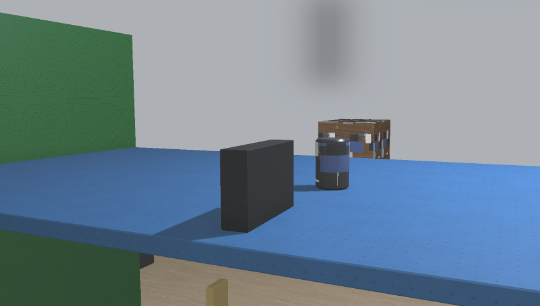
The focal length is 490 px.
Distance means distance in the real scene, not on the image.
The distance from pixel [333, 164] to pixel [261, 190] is 32.9 cm.
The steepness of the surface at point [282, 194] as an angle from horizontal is 90°.
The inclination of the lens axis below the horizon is 6°.
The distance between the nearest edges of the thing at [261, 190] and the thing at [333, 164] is 17.9 cm.
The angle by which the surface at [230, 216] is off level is 90°.
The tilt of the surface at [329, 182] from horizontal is 90°.
